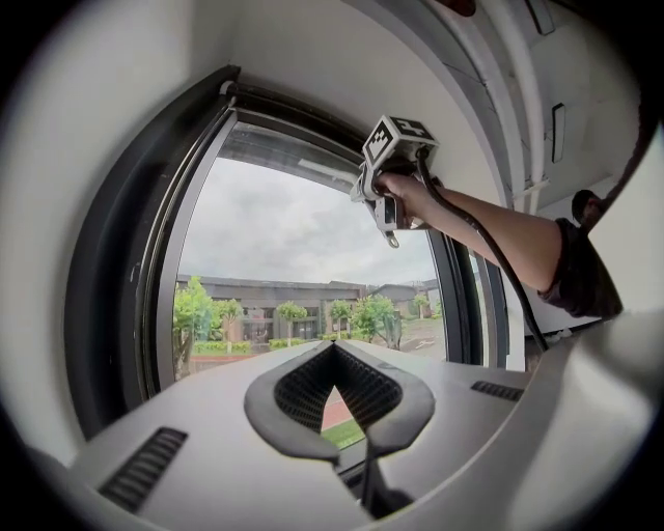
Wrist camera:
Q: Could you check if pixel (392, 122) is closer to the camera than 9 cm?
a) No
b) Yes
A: a)
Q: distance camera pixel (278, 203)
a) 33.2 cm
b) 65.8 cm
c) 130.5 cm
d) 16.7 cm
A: a)
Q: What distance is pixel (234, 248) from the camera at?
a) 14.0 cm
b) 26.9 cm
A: b)
